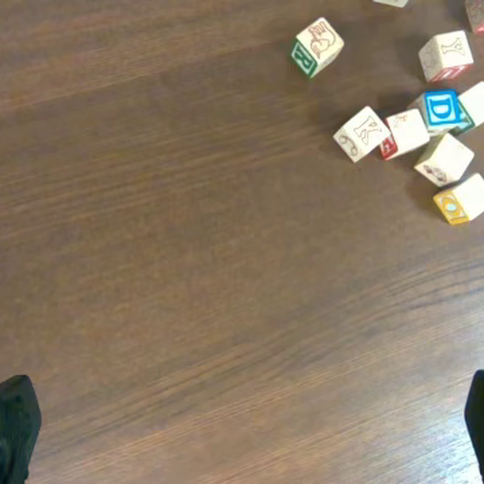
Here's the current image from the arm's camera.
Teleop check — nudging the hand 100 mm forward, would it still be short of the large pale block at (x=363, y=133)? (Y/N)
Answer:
Y
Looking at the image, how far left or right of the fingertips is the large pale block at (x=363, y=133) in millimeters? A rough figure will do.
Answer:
right: 89
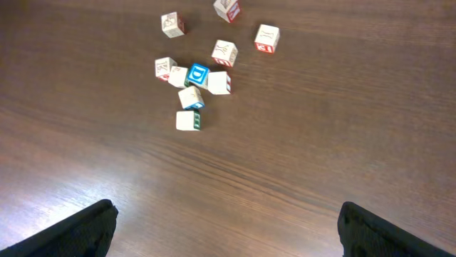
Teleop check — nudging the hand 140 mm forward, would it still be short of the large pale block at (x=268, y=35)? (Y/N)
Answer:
Y
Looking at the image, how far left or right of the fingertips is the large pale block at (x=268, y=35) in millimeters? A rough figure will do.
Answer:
right: 64
